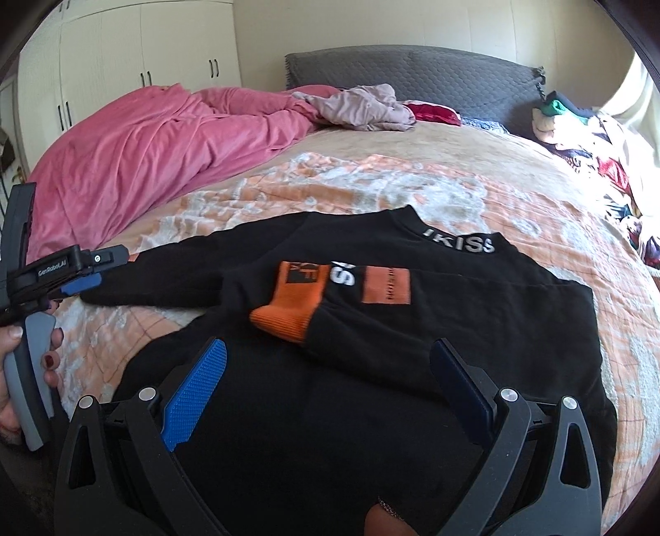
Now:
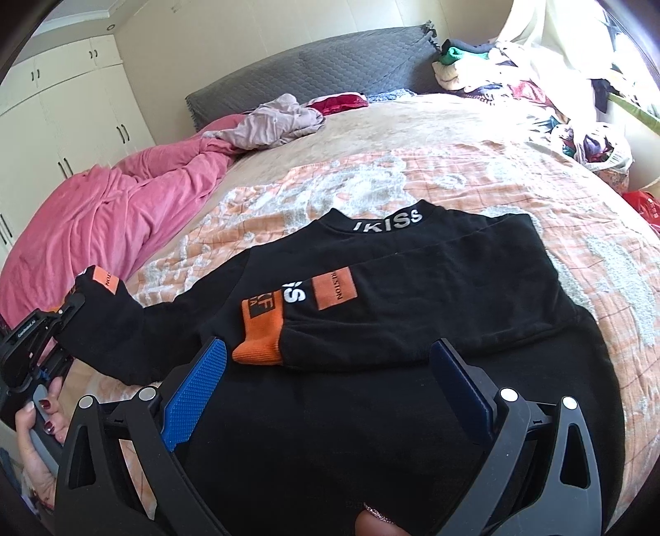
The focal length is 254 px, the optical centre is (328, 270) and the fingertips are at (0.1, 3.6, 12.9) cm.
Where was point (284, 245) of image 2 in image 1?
[345, 222]
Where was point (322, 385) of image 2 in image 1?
[338, 386]
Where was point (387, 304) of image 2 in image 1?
[436, 323]
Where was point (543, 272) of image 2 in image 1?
[590, 353]
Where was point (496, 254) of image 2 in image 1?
[553, 316]
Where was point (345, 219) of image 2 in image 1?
[418, 220]
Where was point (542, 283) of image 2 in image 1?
[586, 364]
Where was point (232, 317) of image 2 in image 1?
[264, 273]
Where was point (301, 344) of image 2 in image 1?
[331, 331]
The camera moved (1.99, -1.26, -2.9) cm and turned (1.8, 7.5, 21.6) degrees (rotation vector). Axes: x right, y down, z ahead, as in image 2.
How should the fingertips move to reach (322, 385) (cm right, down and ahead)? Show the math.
In image 1: (338, 386)
Lens distortion: too large to triangulate
Depth by eye ~ 18.6 cm
Right of the camera ~ -0.4 cm
Down from the camera ~ 9.1 cm
From the fingertips = (right, down, depth) - fingertips = (-0.4, 9.1, 18.6) - (0.1, 3.6, 12.9) = (-0.5, 5.5, 5.7) cm
Would the fingertips close on that exact spot? no
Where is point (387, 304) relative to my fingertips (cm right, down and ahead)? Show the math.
In image 1: (436, 323)
Lens distortion: too large to triangulate
Depth by eye ~ 23.1 cm
Right of the camera ~ 5.6 cm
Down from the camera ~ 3.1 cm
From the fingertips = (right, down, depth) - fingertips = (5.6, 3.1, 23.1) - (0.1, 3.6, 12.9) = (5.5, -0.5, 10.2) cm
Would the fingertips close on that exact spot? no
